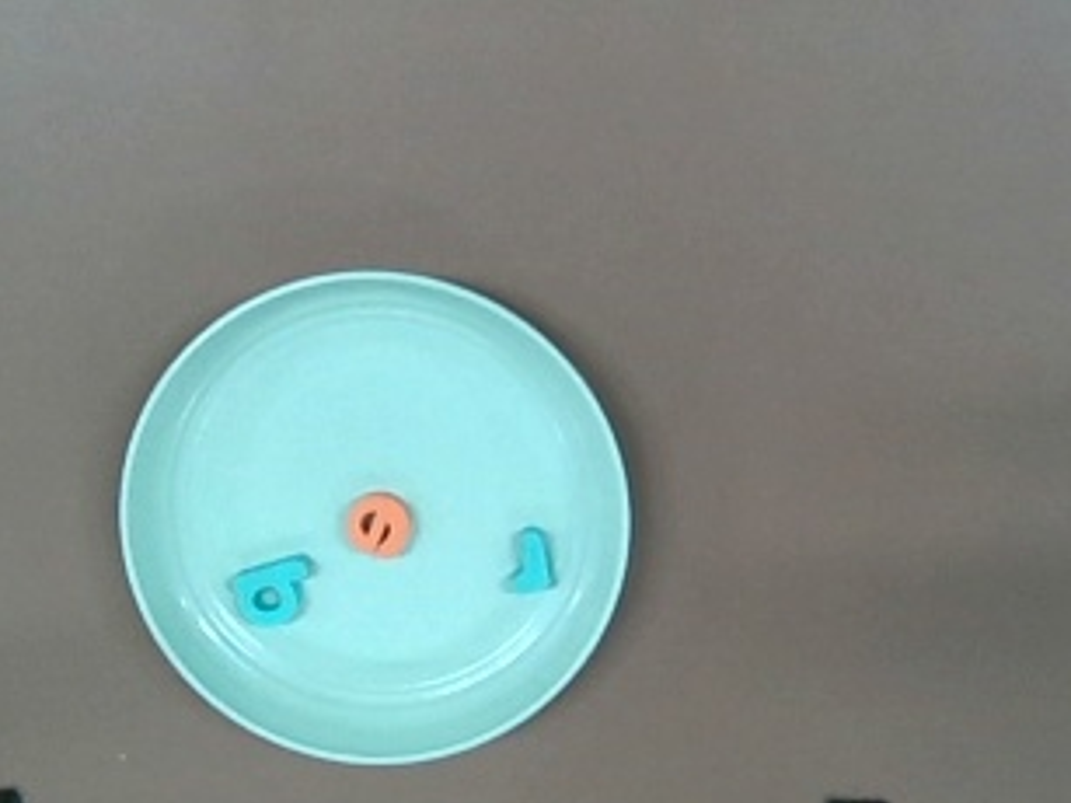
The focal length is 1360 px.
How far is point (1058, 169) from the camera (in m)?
0.523
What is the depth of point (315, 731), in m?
0.545
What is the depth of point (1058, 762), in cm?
55.8
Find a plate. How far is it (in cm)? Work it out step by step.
Position in the image: (371, 480)
Endpoints: (120, 518), (629, 518)
Size in pixels = 629 - 120 = 509 px
Actual size: about 19.9 cm
Distance = focal length * actual size / size in pixels = 1360 * 19.9 / 509 = 53.2 cm
